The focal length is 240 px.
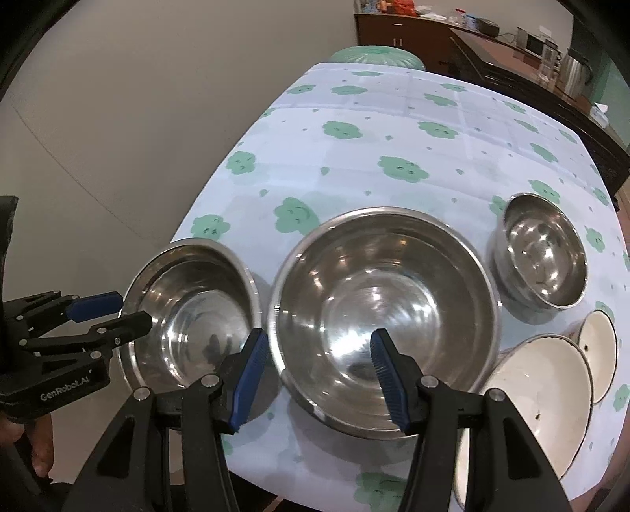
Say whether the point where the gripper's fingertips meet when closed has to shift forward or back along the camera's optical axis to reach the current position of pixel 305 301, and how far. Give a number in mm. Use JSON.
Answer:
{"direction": "forward", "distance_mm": 77}

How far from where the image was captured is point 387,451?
166 millimetres

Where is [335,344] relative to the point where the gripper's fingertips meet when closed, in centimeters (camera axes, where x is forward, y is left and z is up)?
(8.6, -1.5, -3.0)

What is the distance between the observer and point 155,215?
498mm

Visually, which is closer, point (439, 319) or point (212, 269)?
point (439, 319)

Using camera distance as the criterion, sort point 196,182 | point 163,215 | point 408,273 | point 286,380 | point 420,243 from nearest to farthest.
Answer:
1. point 286,380
2. point 420,243
3. point 408,273
4. point 163,215
5. point 196,182

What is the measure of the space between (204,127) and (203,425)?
0.747 metres

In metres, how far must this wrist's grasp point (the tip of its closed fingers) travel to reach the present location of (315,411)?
0.058

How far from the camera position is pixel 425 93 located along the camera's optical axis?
14.18 inches

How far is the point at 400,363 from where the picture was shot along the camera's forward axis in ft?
0.256

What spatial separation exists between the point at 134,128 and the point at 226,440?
60.7 cm

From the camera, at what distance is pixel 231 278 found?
0.215 m

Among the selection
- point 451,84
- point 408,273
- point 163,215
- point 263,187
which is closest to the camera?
point 408,273

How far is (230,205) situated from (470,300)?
301 mm

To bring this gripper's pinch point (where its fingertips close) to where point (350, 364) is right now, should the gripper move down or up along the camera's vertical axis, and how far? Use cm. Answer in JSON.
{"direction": "down", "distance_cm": 4.7}

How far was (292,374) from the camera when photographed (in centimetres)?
15.7

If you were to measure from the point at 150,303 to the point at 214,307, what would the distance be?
0.079 m

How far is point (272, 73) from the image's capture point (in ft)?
2.422

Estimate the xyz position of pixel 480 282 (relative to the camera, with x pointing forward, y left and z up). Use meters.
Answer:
(0.162, -0.129, -0.009)

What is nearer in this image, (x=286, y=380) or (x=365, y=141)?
(x=286, y=380)

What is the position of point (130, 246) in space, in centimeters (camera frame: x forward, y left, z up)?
(44.6, 44.3, 5.9)

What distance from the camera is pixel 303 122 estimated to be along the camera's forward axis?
359 mm

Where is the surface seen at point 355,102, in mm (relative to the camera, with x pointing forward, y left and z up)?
(364, -69, 310)

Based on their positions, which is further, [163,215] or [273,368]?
[163,215]

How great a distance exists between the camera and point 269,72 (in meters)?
0.720

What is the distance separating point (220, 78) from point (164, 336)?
741 millimetres

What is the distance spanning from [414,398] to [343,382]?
148 mm
